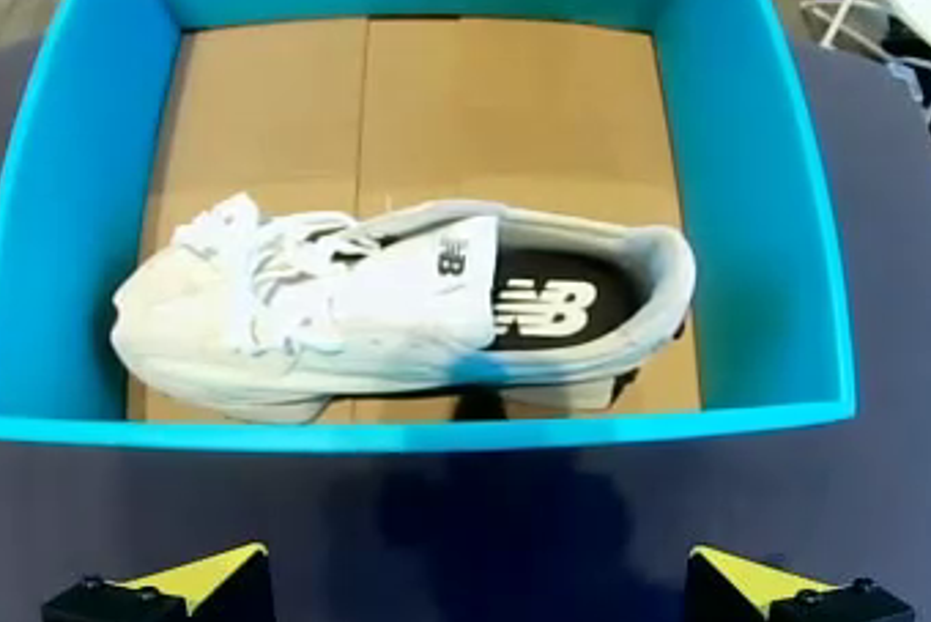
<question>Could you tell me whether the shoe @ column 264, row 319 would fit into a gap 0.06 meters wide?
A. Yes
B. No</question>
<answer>B</answer>
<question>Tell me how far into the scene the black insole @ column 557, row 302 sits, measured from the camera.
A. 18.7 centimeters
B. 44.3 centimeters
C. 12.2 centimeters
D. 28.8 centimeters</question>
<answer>D</answer>
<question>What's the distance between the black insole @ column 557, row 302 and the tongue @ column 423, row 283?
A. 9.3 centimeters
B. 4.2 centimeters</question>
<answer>A</answer>
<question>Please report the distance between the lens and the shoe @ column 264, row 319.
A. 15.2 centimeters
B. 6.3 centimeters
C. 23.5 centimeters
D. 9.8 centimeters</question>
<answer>C</answer>
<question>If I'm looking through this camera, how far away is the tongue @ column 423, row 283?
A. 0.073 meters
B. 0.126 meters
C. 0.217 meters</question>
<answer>C</answer>
